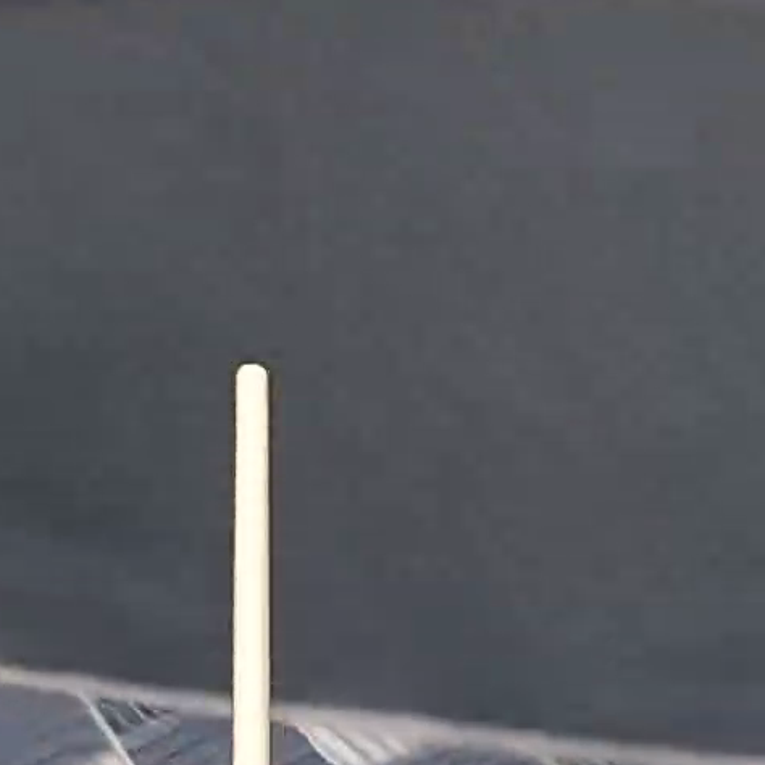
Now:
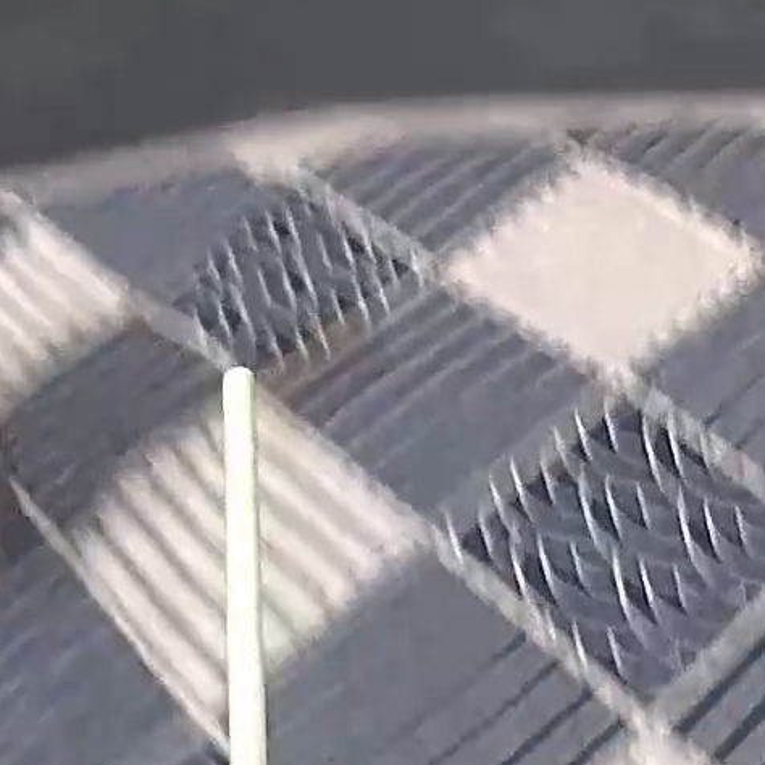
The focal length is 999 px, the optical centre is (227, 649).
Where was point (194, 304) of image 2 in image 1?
out of view
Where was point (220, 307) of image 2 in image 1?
out of view
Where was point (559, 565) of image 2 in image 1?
out of view
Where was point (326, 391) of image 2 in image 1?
out of view
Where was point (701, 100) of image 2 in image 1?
[701, 755]
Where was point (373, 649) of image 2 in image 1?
out of view
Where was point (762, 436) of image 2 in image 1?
out of view
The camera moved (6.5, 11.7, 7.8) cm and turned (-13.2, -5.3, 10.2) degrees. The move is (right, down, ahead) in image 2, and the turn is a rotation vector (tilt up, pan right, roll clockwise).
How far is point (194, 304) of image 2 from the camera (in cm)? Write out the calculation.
Match in image 1: out of view, so can't triangulate
Depth ≈ 32.1 cm
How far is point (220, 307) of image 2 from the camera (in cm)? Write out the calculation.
Match in image 1: out of view, so can't triangulate
Depth ≈ 31.6 cm
